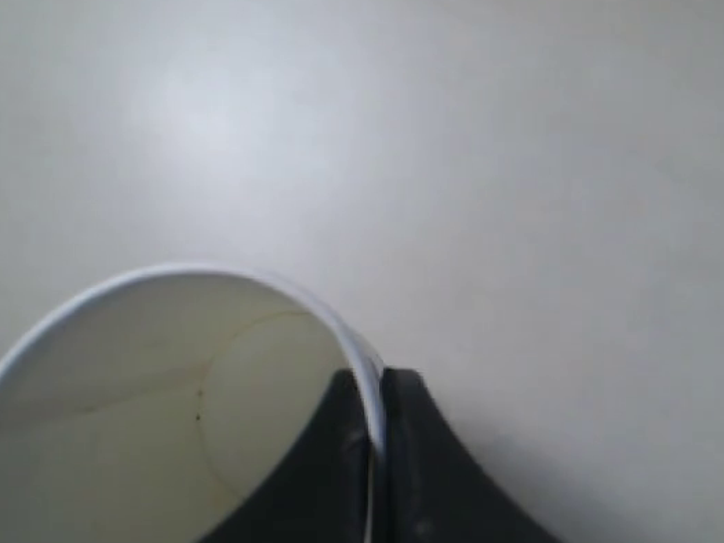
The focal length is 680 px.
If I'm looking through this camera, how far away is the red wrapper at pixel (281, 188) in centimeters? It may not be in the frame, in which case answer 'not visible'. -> not visible
Can you tell how much farther the camera is from the spot at (146, 185) than from the spot at (197, 469) in centimeters? -> 10.5
How far does the spot at (18, 426) lie from the point of view of this shot in centimeters? -> 12.6
Estimate how far from the lens the paper cup at pixel (122, 419) is. Give it in centimeters. It may not be in the frame, in which case answer 'not visible'. -> 14.4
